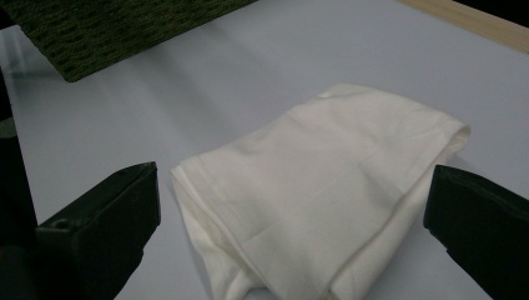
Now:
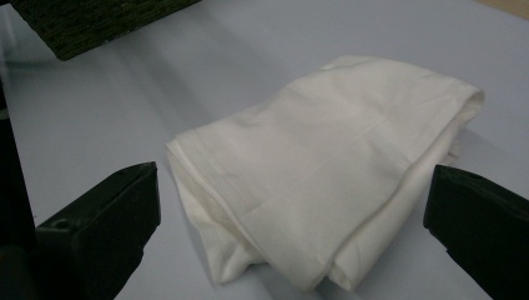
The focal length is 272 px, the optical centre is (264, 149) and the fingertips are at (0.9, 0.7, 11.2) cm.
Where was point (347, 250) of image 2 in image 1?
[342, 278]
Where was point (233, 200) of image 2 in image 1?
[235, 227]
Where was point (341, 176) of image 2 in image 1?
[337, 205]
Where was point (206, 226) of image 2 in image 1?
[209, 251]
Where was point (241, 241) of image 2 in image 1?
[243, 267]
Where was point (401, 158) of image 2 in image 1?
[393, 188]
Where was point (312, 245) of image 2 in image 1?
[309, 273]
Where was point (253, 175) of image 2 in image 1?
[254, 202]
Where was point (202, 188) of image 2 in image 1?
[205, 213]
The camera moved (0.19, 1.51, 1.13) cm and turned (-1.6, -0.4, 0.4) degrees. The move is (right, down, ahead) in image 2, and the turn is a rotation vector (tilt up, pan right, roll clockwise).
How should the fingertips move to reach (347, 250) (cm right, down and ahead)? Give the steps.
Same point in image 1: (342, 278)
Lens distortion: small
Corrected for the turn = (342, 278) rotated by (1.6, 0.4, -0.4) degrees = (344, 269)
Shift in y = 269 - 250 = 19 px
Pixels from centre = 269 - 149 = 120 px
Depth = (focal length * move down - pixels from centre * move ahead) / shift = (272 * 1.51 - 120 * 1.13) / 19 = (410.72 - 135.6) / 19 = 275.12 / 19 = 14.5 cm
Right of the camera = (x - centre x) * depth / focal length = (347 - 264) * 14.5 / 272 = 4.4 cm
Down from the camera = (y - centre y) * depth / focal length = (250 - 149) * 14.5 / 272 = 5.4 cm
Offset = (right, down, depth) - fingertips = (4.4, 5.4, 14.5) - (0.9, 0.7, 11.2) = (3.5, 4.7, 3.3) cm
Is that point where the fingertips would close? no
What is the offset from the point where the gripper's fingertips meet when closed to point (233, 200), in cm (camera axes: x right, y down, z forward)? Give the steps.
Same point in image 1: (235, 227)
Lens distortion: small
Corrected for the turn = (235, 227) rotated by (1.6, 0.4, -0.4) degrees = (238, 219)
Shift in y = 219 - 200 = 19 px
Pixels from centre = 219 - 149 = 70 px
Depth = (focal length * move down - pixels from centre * move ahead) / shift = (272 * 1.51 - 70 * 1.13) / 19 = (410.72 - 79.1) / 19 = 331.62 / 19 = 17.5 cm
Right of the camera = (x - centre x) * depth / focal length = (233 - 264) * 17.5 / 272 = -2.0 cm
Down from the camera = (y - centre y) * depth / focal length = (200 - 149) * 17.5 / 272 = 3.3 cm
Offset = (right, down, depth) - fingertips = (-2.0, 3.3, 17.5) - (0.9, 0.7, 11.2) = (-2.9, 2.6, 6.3) cm
Is that point where the fingertips would close? no
